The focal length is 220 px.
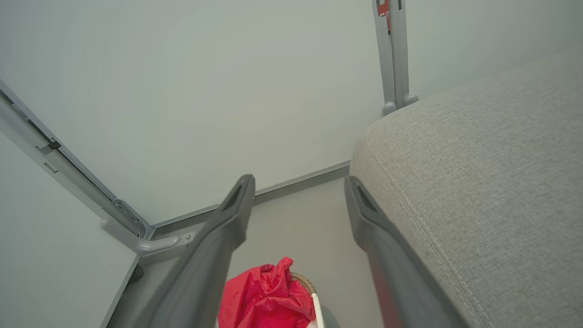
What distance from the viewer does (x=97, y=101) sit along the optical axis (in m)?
0.60

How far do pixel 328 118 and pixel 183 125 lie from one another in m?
0.44

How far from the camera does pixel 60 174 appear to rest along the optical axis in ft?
1.96

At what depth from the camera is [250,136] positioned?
27.68 inches

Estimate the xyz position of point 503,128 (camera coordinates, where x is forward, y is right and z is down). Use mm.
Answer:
(259, 257, -42)

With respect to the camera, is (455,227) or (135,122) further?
(135,122)

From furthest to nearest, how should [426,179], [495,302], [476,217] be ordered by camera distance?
[426,179] → [476,217] → [495,302]

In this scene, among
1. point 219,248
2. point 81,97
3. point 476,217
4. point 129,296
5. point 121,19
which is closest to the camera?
point 219,248

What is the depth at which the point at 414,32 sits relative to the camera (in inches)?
22.54

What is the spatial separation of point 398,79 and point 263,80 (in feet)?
1.28

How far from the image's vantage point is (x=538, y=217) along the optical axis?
0.18 metres

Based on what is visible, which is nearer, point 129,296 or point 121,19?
point 121,19

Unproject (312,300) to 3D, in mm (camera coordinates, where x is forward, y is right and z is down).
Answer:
(387, 37, 242)

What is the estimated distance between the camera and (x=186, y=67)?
57.5 cm

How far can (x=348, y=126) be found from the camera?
70.9 cm

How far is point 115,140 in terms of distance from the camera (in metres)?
0.67

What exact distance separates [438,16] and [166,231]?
116.4 centimetres

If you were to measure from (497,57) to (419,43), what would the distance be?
0.25 meters

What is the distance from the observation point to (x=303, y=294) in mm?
392

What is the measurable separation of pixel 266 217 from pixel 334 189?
26.5cm

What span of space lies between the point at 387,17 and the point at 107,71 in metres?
0.73

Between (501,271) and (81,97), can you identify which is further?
(81,97)

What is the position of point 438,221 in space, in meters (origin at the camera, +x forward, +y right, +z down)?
(0.229, 0.154, 0.061)
